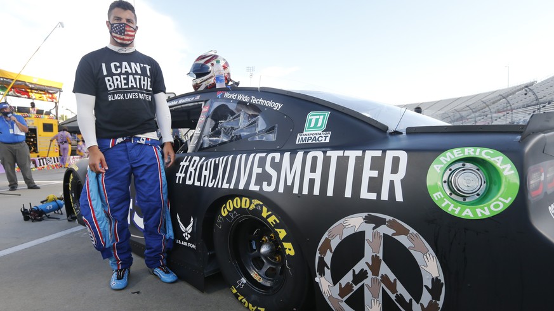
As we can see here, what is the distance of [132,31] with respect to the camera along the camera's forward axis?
208 cm

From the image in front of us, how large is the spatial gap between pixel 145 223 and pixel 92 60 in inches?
45.0

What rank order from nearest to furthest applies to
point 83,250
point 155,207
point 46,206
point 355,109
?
point 355,109 < point 155,207 < point 83,250 < point 46,206

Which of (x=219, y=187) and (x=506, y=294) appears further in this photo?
(x=219, y=187)

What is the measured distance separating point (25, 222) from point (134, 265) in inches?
94.8

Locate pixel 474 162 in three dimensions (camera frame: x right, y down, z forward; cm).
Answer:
(68, 2, 102)

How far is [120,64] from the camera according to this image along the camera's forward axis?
203cm

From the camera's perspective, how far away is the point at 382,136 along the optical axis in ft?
4.23

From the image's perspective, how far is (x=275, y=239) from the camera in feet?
5.36

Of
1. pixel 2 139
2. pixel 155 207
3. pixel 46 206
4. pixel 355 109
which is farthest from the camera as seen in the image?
pixel 2 139

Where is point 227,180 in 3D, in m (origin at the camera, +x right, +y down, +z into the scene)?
(-0.28, 0.14, 1.68)

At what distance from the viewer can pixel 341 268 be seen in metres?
1.25

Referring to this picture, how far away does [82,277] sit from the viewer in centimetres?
227

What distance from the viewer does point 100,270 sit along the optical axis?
7.90ft

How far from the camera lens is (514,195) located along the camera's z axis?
942 millimetres

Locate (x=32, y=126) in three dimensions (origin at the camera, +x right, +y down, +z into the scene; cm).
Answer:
(-946, -111, 1153)

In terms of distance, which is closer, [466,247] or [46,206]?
[466,247]

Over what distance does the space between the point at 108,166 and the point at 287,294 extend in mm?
1434

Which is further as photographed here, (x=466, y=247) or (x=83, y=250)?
(x=83, y=250)

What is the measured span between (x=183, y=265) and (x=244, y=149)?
966 mm

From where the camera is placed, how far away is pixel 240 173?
5.36 ft

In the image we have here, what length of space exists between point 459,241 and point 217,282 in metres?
1.65

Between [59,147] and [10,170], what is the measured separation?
15.6ft
